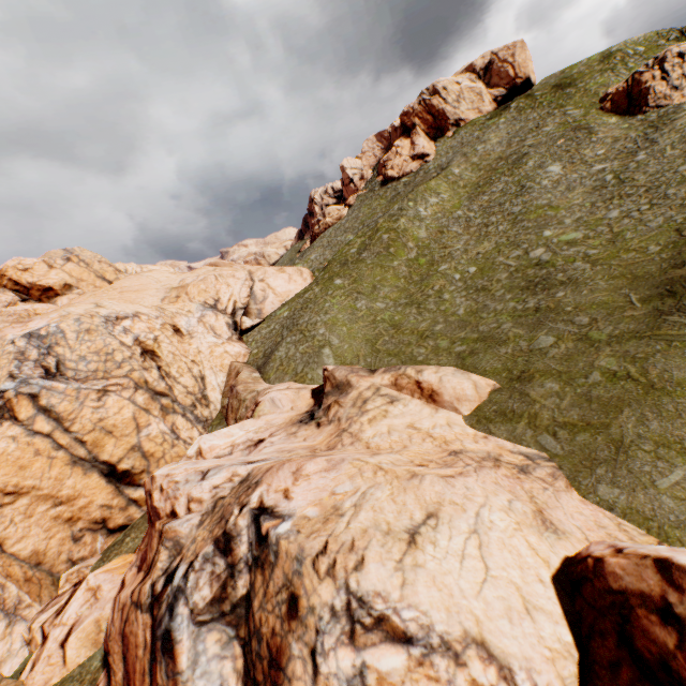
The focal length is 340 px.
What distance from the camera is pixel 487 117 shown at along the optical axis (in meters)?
66.1

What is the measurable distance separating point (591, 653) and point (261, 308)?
4202cm

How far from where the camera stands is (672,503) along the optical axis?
10.7 meters

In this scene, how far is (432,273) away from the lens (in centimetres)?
3609

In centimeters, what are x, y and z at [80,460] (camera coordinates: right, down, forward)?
(-1724, 772, 2256)

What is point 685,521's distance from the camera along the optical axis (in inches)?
401

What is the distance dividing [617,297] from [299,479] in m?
20.7

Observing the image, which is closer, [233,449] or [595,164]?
[233,449]

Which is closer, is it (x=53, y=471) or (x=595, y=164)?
(x=53, y=471)

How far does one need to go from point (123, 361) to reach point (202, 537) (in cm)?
1919

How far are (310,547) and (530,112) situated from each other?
246ft

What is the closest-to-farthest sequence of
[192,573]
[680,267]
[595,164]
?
1. [192,573]
2. [680,267]
3. [595,164]

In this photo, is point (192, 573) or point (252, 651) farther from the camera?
point (192, 573)

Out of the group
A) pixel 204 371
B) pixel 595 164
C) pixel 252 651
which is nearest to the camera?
pixel 252 651

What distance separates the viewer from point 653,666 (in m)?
6.01

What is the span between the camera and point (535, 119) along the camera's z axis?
184 ft

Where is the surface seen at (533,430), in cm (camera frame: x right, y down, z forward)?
(852, 391, 1536)

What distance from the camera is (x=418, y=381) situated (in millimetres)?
20203

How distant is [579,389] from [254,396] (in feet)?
71.9

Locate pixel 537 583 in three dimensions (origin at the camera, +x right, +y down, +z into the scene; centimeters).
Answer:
(458, 566, 807)

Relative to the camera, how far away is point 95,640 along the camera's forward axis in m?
16.3

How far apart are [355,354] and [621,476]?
19669 millimetres

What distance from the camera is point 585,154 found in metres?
39.7
